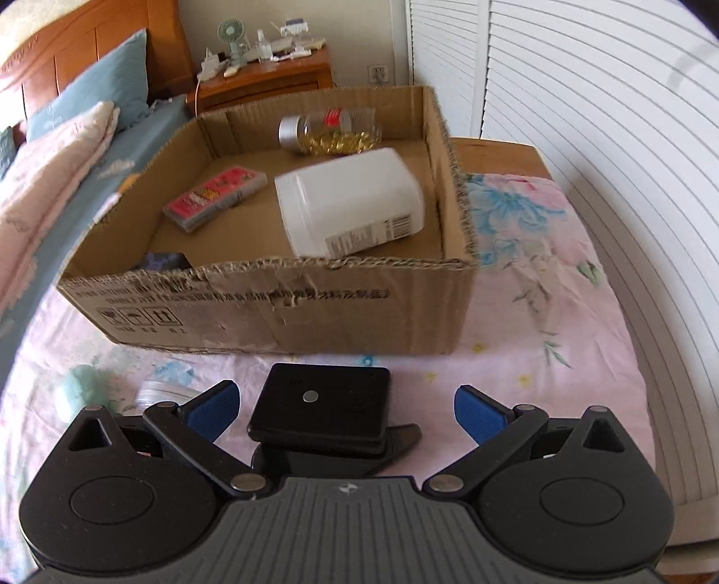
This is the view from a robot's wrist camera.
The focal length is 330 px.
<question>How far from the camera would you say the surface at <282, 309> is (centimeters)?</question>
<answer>15.7 cm</answer>
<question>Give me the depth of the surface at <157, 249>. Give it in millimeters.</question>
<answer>255 mm</answer>
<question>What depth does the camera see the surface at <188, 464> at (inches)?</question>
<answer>2.4 in</answer>
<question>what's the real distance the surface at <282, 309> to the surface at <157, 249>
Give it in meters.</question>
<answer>0.174 m</answer>
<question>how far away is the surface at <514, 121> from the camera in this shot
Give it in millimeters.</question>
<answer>474 mm</answer>
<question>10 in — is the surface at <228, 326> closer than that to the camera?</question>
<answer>yes</answer>
